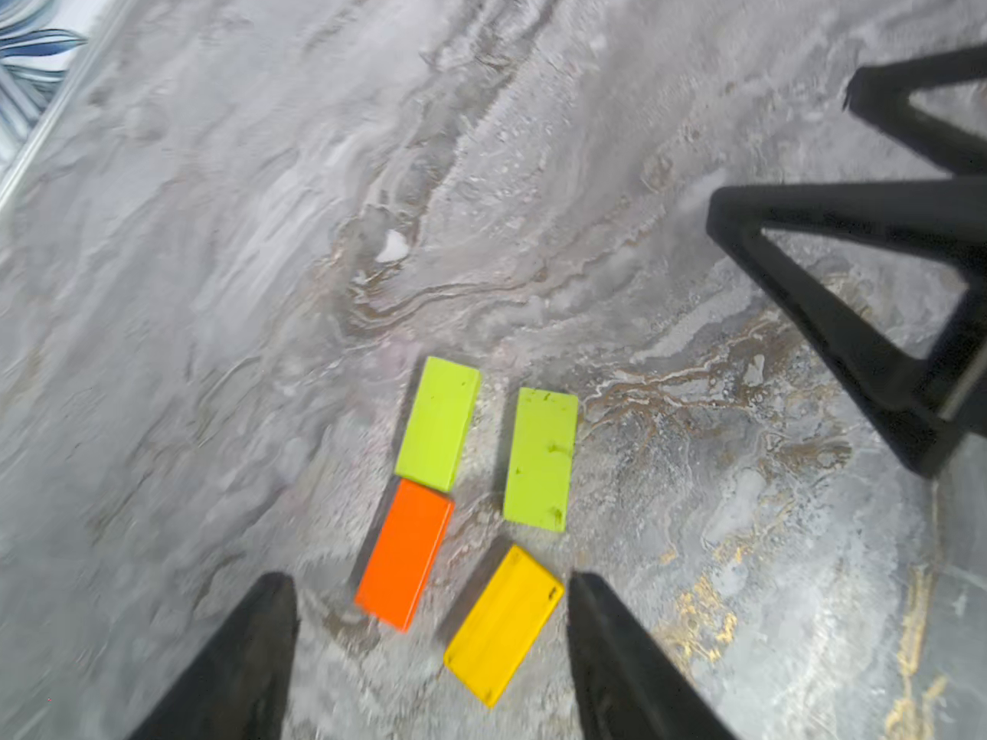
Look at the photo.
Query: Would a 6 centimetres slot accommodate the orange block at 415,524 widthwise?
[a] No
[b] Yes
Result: b
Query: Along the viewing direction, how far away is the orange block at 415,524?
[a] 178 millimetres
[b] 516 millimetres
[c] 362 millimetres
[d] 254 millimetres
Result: d
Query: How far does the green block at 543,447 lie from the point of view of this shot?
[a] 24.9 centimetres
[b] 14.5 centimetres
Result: a
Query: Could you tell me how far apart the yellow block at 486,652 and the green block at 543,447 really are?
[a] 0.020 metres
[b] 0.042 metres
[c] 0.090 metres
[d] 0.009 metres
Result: c
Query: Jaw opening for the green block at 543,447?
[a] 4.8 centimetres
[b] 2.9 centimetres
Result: b
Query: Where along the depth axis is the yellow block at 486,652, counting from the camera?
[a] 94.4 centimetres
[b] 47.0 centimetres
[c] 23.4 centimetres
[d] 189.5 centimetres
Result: c
